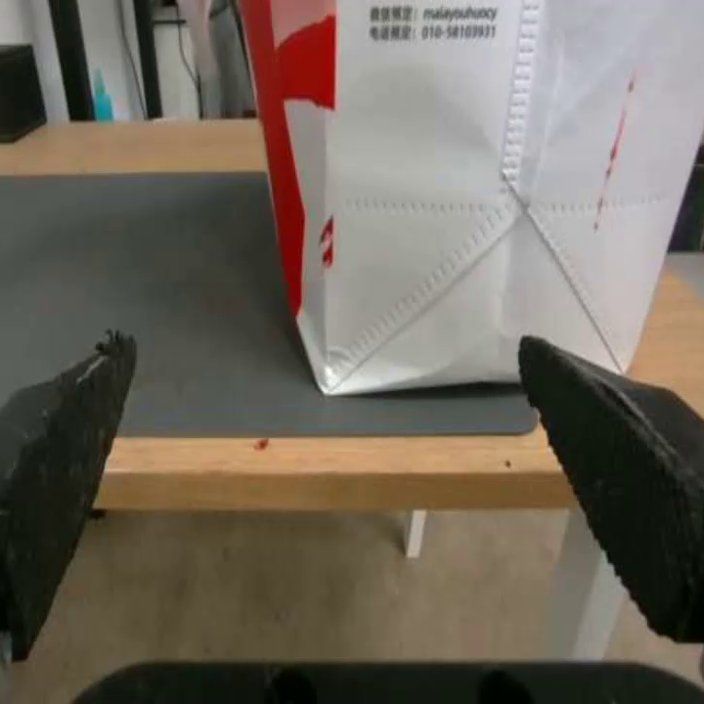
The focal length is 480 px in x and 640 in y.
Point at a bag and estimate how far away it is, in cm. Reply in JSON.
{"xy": [432, 197], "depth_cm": 25.2}
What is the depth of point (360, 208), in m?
0.26
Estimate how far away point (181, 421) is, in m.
0.29
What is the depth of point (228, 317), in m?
0.37
